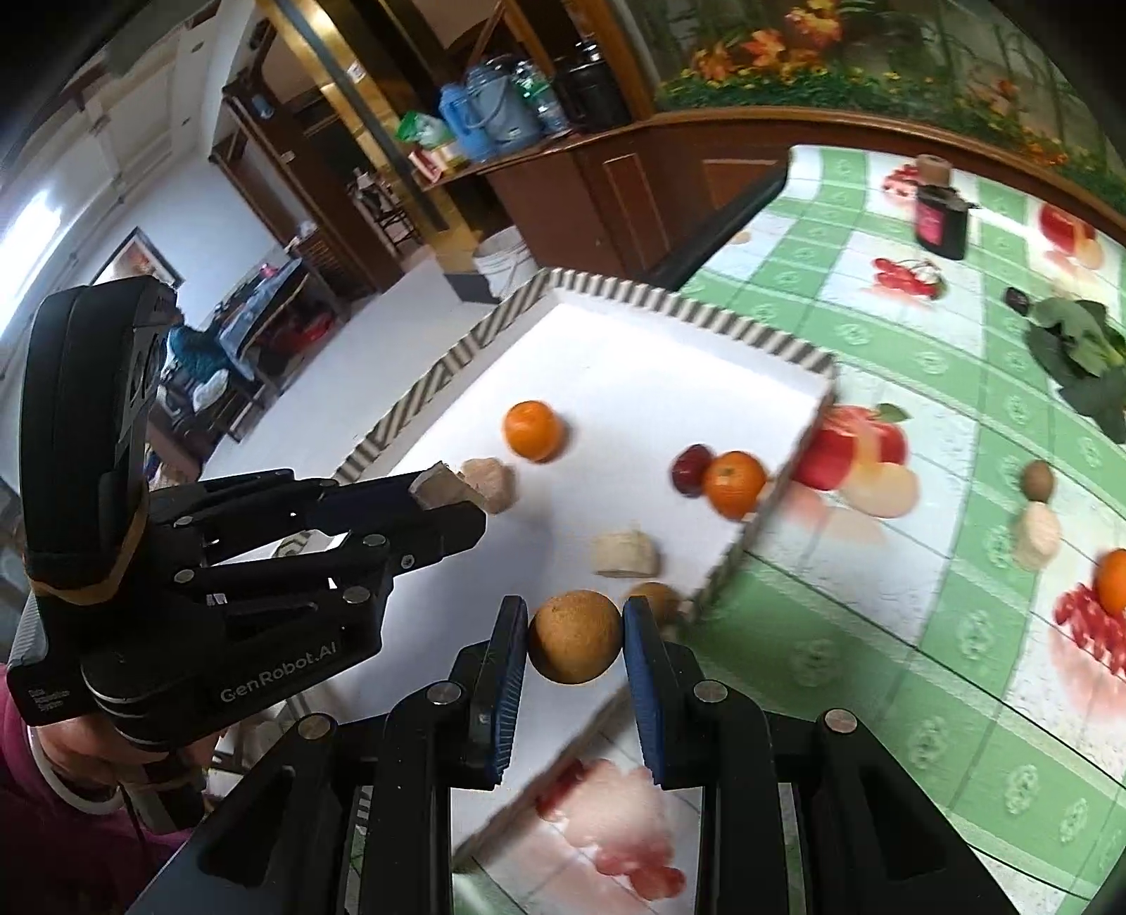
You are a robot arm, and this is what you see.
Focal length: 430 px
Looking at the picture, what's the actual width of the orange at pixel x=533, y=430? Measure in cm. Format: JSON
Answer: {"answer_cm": 3.6}
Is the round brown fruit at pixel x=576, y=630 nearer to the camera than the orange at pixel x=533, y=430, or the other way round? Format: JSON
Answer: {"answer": "round brown fruit"}
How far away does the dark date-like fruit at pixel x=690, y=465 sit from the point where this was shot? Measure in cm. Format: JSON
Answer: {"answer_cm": 20.1}
